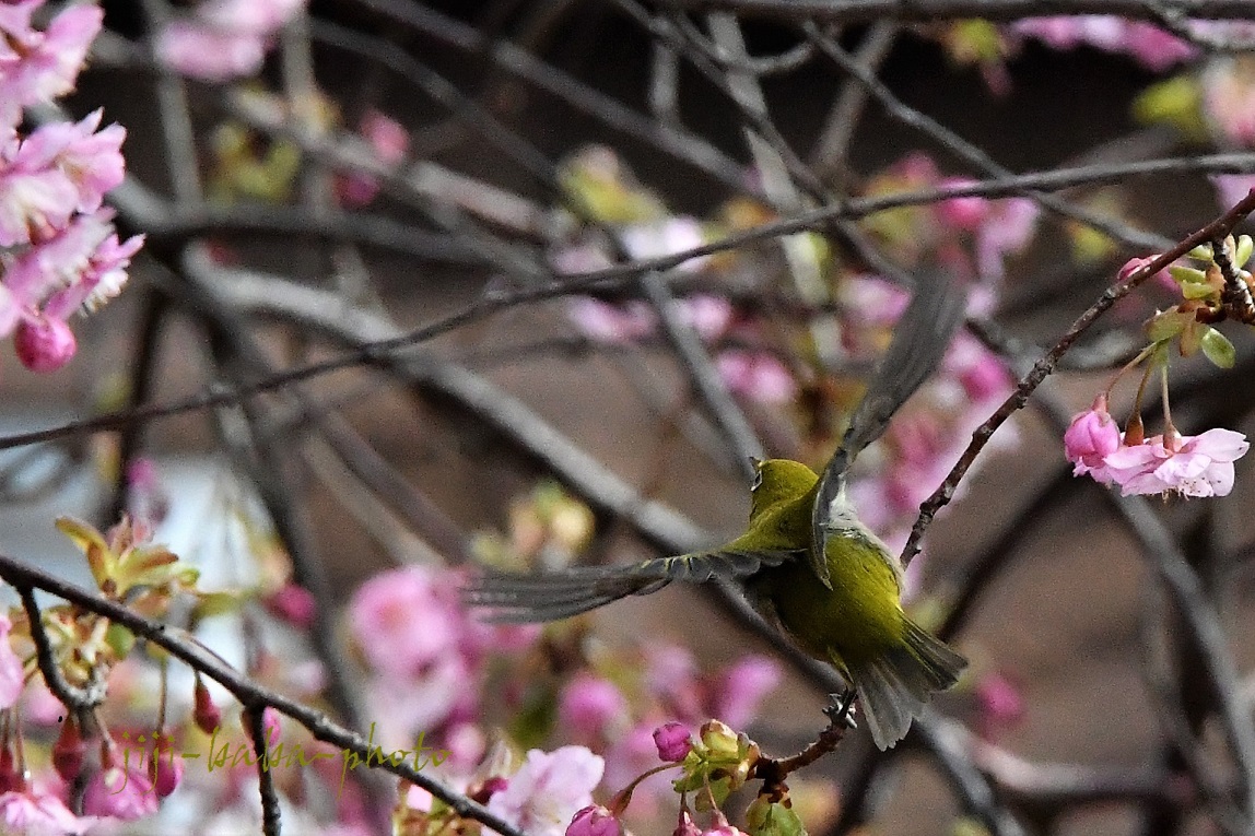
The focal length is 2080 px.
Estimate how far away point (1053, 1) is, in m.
0.606
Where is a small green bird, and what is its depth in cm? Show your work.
Pixel: (802, 555)
Edge pixels: (493, 619), (960, 321)
Size in pixels = √((960 − 493)² + (619 − 321)²) = 554 px
Real size ≈ 16.0 cm
Distance = focal length × real size ÷ size in pixels = 2080 × 16.0 ÷ 554 = 60.1 cm
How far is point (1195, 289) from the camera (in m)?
0.509
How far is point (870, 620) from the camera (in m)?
0.615
